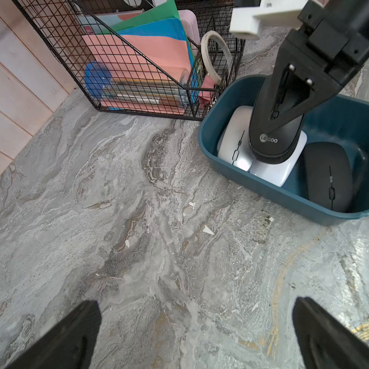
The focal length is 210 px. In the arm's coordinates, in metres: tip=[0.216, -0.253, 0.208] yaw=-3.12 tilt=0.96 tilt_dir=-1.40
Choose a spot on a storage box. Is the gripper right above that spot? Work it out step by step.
Storage box: pixel (298, 205)
Where the gripper would land: (229, 303)
Gap right in the picture ≈ 0.095 m
Gap up in the picture ≈ 0.099 m
Picture right, in the arm's axes = (cos(yaw), sin(yaw)) = (cos(-3.12), sin(-3.12)) = (-1.000, -0.022)
Picture up, in the arm's axes = (-sin(yaw), cos(yaw)) = (0.022, -1.000)
Move = gap right × picture right + gap up × picture up = 0.095 × (-1.000, -0.022) + 0.099 × (0.022, -1.000) = (-0.093, -0.101) m
Target = tip + move = (0.216, -0.253) + (-0.093, -0.101) = (0.123, -0.354) m
Length of the move = √((-0.093)² + (-0.101)²) = 0.137 m
Lined up (within 0.02 m)? 0.137 ≥ 0.02, so no
